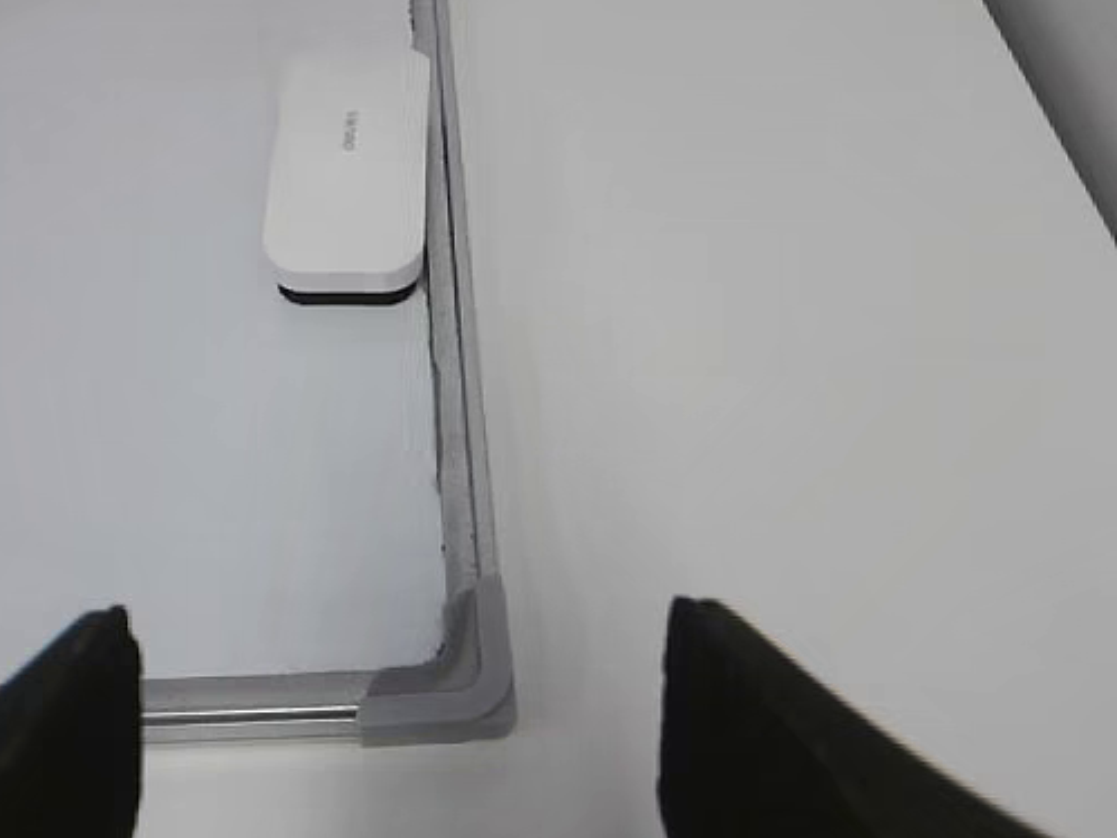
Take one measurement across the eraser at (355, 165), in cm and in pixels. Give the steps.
True size ≈ 6.3 cm
Endpoints: (269, 162), (426, 168)
Apparent size = √((426 - 269)² + (168 - 162)²) = 157 px
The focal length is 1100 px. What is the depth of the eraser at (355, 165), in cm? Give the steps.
Depth = focal length · true size / apparent size = 1100 · 6.3 / 157 = 44.1 cm
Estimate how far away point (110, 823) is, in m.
0.107
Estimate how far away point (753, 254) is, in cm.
44.0
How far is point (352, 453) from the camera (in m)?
0.382
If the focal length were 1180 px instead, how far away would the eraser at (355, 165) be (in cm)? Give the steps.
Depth = focal length · true size / apparent size = 1180 · 6.3 / 157 = 47.4 cm
